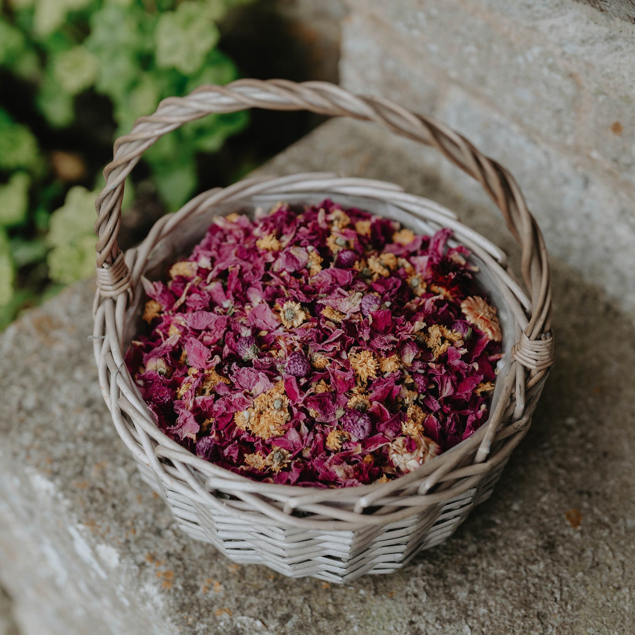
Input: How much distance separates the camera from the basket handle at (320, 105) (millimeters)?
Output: Maybe 483 millimetres.
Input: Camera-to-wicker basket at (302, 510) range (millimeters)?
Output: I'd say 440 millimetres.
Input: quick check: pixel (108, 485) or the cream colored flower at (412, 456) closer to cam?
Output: The cream colored flower at (412, 456), by the look of it.
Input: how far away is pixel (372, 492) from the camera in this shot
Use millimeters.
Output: 429 millimetres, roughly.
